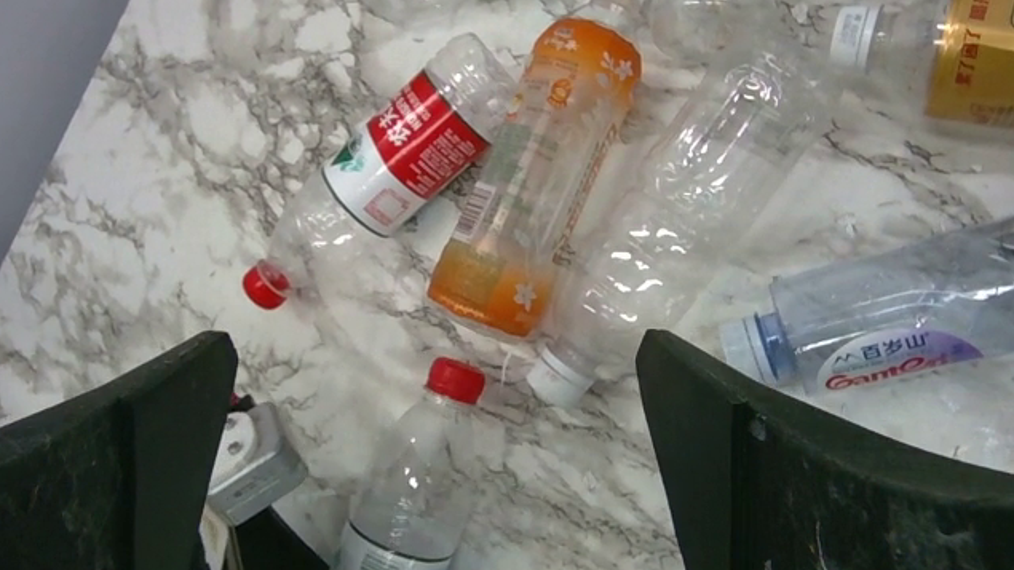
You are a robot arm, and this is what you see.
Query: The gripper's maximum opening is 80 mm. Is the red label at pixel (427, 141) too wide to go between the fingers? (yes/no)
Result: no
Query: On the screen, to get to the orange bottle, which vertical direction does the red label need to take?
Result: down
